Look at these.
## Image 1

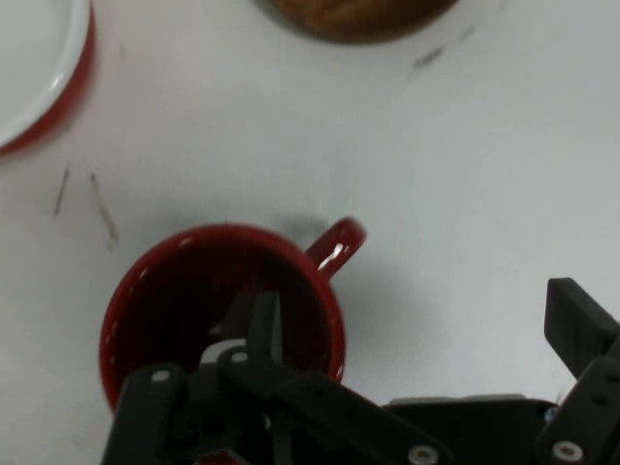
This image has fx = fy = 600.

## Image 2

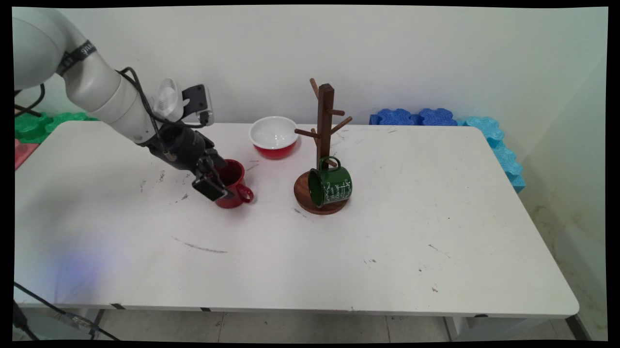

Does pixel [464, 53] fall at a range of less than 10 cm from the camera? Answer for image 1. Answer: no
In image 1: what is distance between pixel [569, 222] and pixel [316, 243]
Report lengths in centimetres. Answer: ~15.4 cm
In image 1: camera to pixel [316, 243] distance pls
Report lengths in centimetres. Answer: Roughly 27.0 cm from the viewpoint.
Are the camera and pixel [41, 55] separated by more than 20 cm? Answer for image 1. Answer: yes
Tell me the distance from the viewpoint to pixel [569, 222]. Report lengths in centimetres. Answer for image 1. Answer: I'd estimate 33.4 cm.
